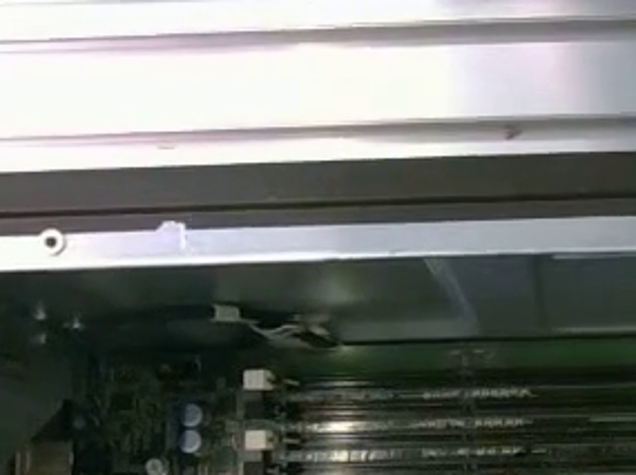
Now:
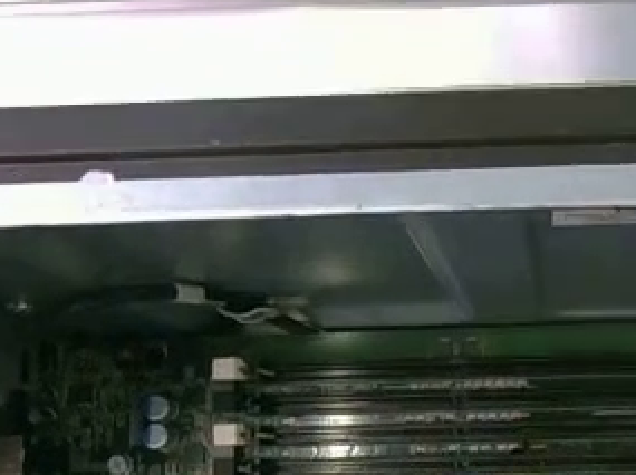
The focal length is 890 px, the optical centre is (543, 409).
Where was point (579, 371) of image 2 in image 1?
[577, 381]
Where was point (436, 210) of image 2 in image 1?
[454, 255]
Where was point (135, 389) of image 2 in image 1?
[170, 398]
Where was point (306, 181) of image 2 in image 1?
[347, 231]
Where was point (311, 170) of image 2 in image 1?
[351, 221]
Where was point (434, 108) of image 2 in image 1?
[454, 169]
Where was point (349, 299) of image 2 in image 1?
[367, 317]
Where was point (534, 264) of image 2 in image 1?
[537, 289]
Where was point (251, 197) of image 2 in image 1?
[300, 244]
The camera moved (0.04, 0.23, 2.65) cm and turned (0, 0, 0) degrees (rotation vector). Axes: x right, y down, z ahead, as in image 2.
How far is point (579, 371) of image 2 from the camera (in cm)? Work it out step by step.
Same point in image 1: (577, 381)
Lens distortion: small
Without the rotation = (577, 381) rotated by (0, 0, 0) degrees = (577, 381)
Disparity in y = 381 - 371 = 10 px
Pixels from centre = 381 - 409 = -28 px
Depth = (focal length * move down - pixels from centre * move ahead) / disparity = (890 * 0.23 - (-28) * 2.65) / 10 = (204.7 - (-74.2)) / 10 = 278.9 / 10 = 27.9 cm
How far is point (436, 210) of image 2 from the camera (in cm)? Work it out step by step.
Same point in image 1: (454, 255)
Lens distortion: small
Without the rotation = (454, 255) rotated by (0, 0, 0) degrees = (454, 255)
Disparity in y = 255 - 210 = 45 px
Pixels from centre = 255 - 409 = -154 px
Depth = (focal length * move down - pixels from centre * move ahead) / disparity = (890 * 0.23 - (-154) * 2.65) / 45 = (204.7 - (-408.1)) / 45 = 612.8 / 45 = 13.6 cm
